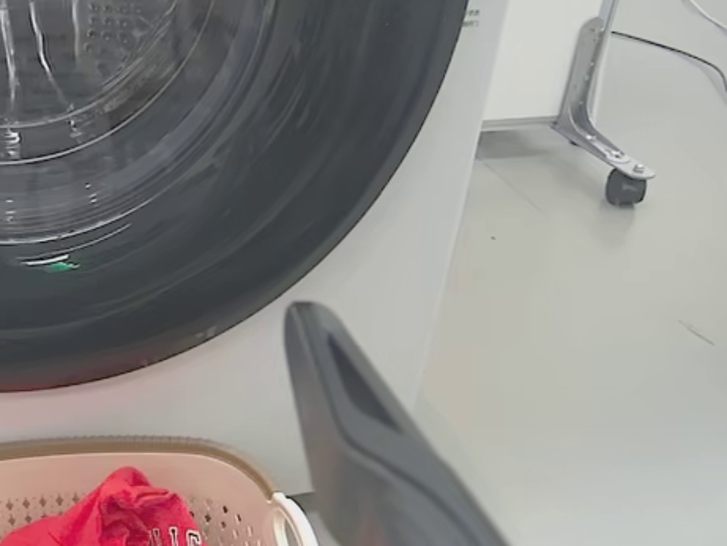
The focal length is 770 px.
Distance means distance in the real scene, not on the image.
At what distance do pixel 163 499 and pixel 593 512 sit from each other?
418 millimetres

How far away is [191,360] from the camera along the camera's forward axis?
1.670ft

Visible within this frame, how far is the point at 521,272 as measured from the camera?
3.430 ft

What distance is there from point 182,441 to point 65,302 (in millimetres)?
148

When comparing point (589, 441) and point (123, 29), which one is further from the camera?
point (589, 441)

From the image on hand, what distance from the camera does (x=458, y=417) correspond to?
2.634ft

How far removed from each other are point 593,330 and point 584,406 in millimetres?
136

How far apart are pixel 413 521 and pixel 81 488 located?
49.2 cm

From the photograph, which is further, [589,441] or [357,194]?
[589,441]

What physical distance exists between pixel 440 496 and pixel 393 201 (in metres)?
0.44

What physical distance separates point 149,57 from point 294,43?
8.5 cm

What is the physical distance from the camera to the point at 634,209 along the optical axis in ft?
4.03

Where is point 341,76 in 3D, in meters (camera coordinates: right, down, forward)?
(-0.010, -0.099, 0.404)

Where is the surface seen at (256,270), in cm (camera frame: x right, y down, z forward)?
(-5.8, 0.0, 44.0)

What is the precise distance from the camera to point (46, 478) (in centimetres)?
49.4

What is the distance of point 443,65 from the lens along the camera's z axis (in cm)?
40.7

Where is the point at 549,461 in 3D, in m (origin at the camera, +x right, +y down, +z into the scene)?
(0.160, 0.169, 0.774)

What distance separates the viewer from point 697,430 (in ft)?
2.78

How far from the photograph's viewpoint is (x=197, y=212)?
16.56 inches

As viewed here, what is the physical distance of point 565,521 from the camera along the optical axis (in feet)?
2.36
